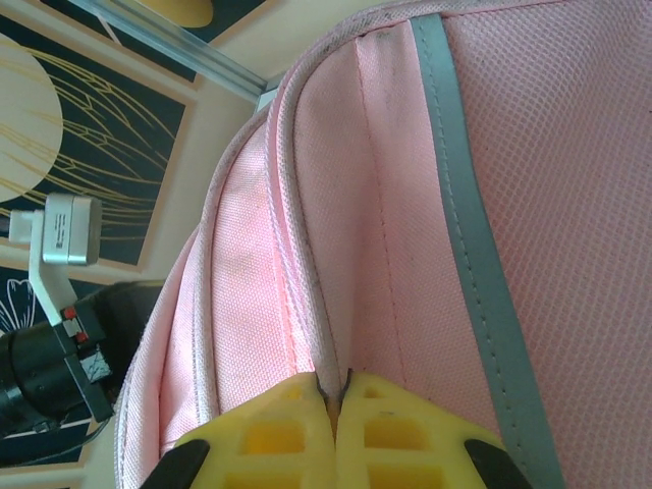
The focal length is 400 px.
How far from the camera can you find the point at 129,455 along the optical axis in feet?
0.407

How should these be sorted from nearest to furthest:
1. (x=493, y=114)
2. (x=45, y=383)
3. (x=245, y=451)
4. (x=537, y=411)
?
1. (x=245, y=451)
2. (x=537, y=411)
3. (x=493, y=114)
4. (x=45, y=383)

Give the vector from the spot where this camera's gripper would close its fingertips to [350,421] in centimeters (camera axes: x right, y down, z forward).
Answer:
(0.2, -0.5, -2.5)

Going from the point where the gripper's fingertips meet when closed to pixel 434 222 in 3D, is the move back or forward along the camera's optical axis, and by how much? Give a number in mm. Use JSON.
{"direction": "forward", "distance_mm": 22}

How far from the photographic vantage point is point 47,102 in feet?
1.995

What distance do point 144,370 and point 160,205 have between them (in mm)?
644

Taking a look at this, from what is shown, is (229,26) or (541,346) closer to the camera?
(541,346)

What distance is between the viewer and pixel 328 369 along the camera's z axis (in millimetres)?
84

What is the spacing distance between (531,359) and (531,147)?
6.0 cm

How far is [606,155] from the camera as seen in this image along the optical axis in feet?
0.375

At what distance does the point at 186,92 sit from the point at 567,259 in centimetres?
75.8

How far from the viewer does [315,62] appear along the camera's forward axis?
0.117m

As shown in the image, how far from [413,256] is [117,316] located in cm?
20.7

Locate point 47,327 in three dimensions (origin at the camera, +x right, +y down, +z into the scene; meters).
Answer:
(-0.168, 0.047, 0.240)

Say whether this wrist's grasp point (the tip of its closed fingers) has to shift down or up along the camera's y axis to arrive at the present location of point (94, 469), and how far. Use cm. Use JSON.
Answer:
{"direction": "down", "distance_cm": 35.4}

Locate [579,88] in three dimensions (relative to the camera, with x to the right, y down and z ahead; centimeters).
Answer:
(7.5, -4.7, 11.7)

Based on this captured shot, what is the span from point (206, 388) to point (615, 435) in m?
0.106

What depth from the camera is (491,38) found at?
12.3 centimetres

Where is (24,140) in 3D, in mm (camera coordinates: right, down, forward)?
(-451, -163, 597)

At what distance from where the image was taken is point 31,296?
0.618m

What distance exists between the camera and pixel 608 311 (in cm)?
10.7

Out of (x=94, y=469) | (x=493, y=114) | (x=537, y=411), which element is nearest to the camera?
(x=537, y=411)

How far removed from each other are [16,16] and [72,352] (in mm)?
604

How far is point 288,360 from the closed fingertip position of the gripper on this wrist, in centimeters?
1.7

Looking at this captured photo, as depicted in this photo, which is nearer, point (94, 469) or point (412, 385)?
point (412, 385)

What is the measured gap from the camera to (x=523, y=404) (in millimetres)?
99

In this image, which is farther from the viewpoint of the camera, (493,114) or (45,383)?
(45,383)
